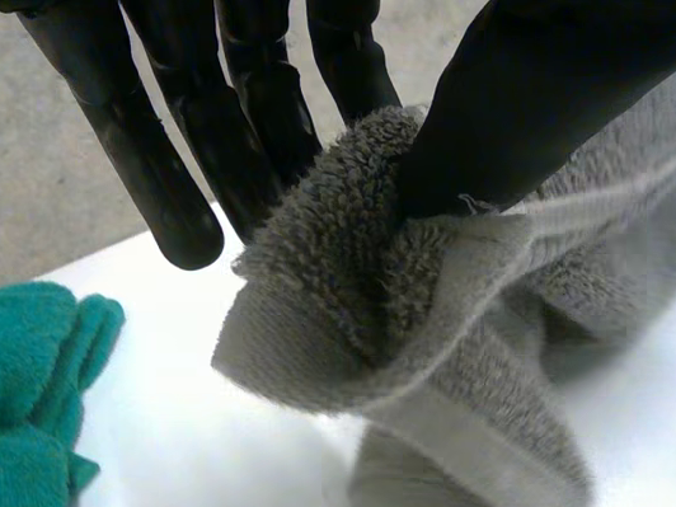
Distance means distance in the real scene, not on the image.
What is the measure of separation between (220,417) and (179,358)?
8.2 cm

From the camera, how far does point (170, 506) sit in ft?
0.827

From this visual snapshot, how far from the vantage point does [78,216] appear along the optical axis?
622mm

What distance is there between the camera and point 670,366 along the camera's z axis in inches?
10.26

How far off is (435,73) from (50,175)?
1.983ft

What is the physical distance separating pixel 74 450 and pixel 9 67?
45.5cm

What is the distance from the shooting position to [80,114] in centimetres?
59.2

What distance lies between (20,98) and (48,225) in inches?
5.97

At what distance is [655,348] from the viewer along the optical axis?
10.74 inches

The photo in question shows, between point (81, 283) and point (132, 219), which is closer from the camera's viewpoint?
point (81, 283)

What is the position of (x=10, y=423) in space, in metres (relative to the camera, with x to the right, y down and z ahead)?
(-0.179, 0.093, 0.264)

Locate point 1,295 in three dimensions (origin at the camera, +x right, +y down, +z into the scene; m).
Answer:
(-0.208, 0.026, 0.300)

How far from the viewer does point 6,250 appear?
59.2cm

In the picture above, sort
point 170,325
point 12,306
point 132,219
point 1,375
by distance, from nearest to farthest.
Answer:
point 1,375 → point 12,306 → point 170,325 → point 132,219

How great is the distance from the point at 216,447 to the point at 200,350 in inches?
4.07

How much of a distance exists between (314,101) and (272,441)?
57.3 cm

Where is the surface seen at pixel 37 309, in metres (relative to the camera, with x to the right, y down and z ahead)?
(-0.188, 0.035, 0.304)

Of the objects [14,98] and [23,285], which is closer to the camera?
[23,285]

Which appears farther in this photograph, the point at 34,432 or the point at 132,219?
the point at 132,219

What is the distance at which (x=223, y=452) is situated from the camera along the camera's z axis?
0.908ft

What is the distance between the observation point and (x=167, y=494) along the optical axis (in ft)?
0.850

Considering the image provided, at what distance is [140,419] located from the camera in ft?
1.039

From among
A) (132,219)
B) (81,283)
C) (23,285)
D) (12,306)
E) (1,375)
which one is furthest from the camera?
(132,219)
